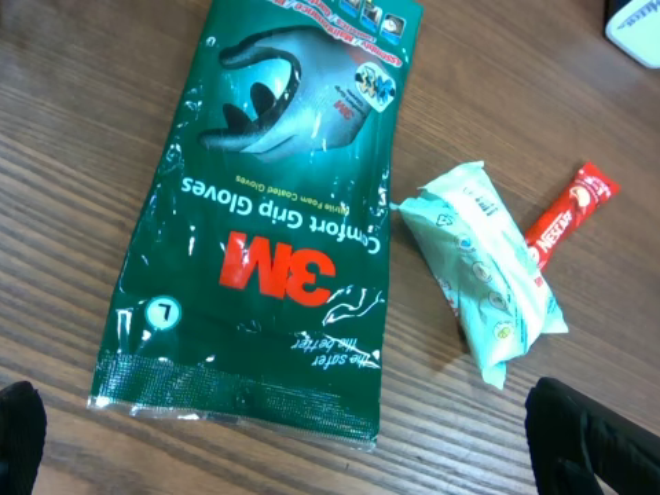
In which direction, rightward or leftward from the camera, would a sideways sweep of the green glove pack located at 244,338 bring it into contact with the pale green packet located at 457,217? Rightward
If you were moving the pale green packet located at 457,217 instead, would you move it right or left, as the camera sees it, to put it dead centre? Left
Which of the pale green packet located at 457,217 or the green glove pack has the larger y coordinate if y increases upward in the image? The pale green packet
